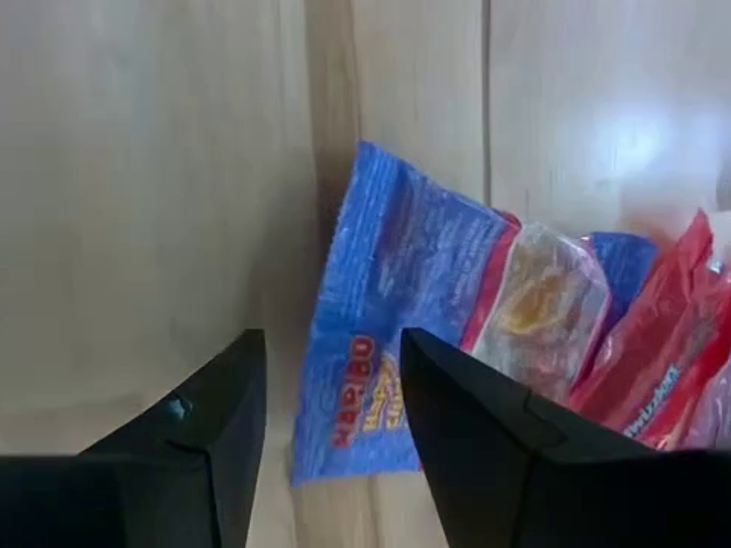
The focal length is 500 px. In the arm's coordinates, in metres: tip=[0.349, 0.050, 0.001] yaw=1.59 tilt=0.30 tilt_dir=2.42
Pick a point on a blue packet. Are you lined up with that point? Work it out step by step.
Blue packet: at (401, 288)
Spot straight below the gripper: (347, 355)
Gap right in the picture ≈ 0.012 m
Gap up in the picture ≈ 0.015 m
Picture right, in the arm's axes = (cos(yaw), sin(yaw)) = (cos(1.59), sin(1.59)) = (-0.019, 1.000)
Picture up, in the arm's axes = (-sin(yaw), cos(yaw)) = (-1.000, -0.019)
Move = gap right × picture right + gap up × picture up = 0.012 × (-0.019, 1.000) + 0.015 × (-1.000, -0.019) = (-0.015, 0.012) m
Goal = tip + move = (0.349, 0.050) + (-0.015, 0.012) = (0.334, 0.062) m
Length of the move = √((-0.015)² + 0.012²) = 0.019 m
Lined up (within 0.02 m)? 0.019 < 0.02, so yes
